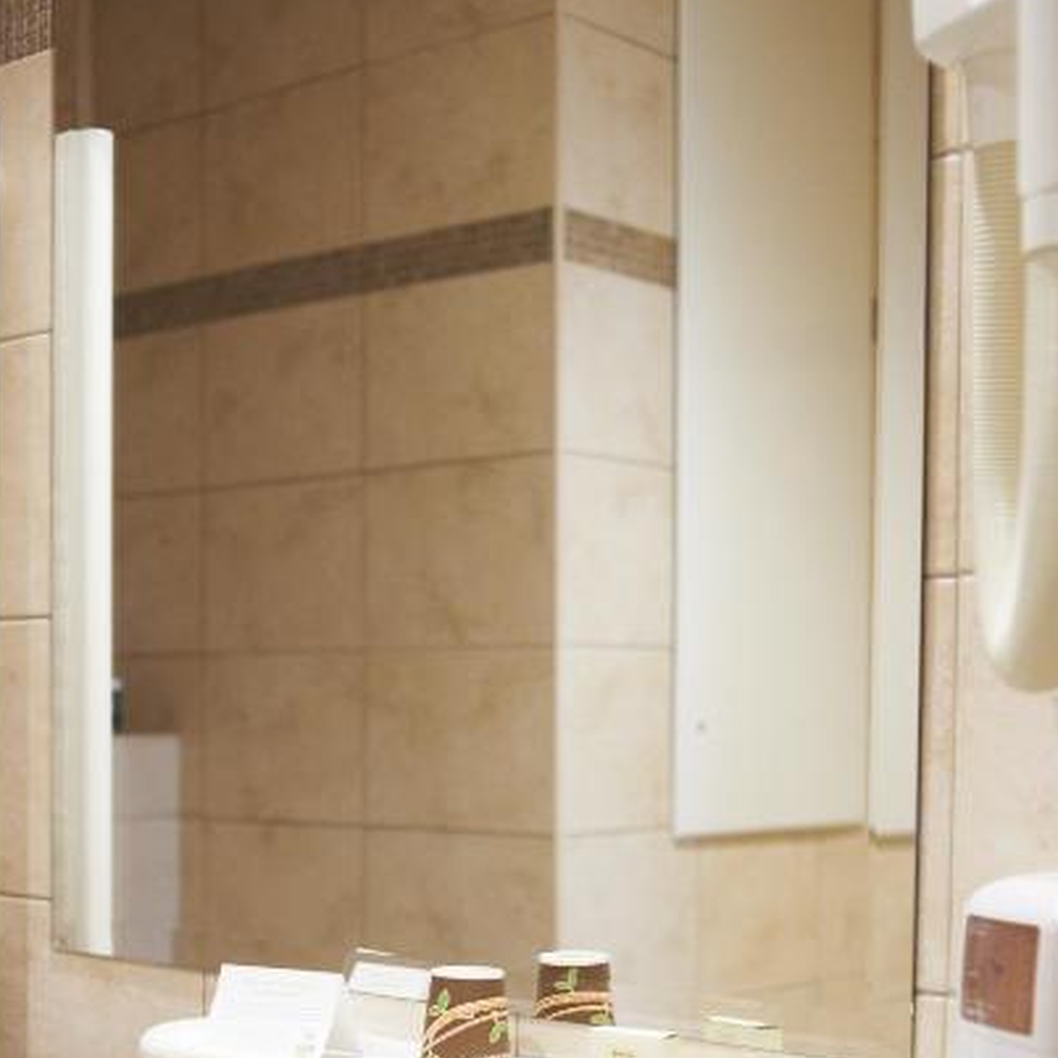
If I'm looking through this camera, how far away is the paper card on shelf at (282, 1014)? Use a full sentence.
The camera depth at the paper card on shelf at (282, 1014) is 1.94 m.

